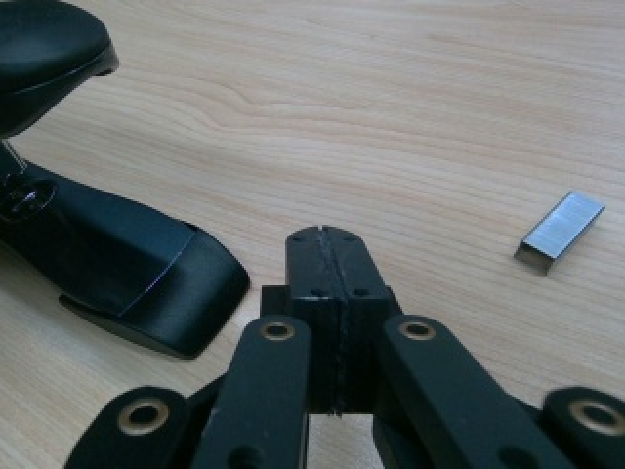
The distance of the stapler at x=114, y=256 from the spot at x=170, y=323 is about 0.038 m.
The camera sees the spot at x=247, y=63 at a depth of 0.278 m.
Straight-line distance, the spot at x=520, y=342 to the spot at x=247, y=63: 0.230 m.
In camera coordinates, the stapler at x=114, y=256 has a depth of 0.156 m.
